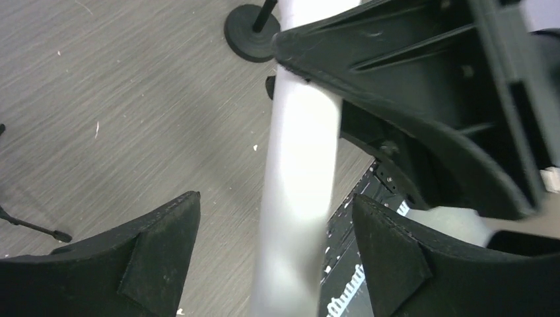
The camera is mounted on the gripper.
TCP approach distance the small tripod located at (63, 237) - 7.7 centimetres
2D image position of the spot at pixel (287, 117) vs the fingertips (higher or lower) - higher
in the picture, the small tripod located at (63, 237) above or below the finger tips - below
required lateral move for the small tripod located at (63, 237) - left
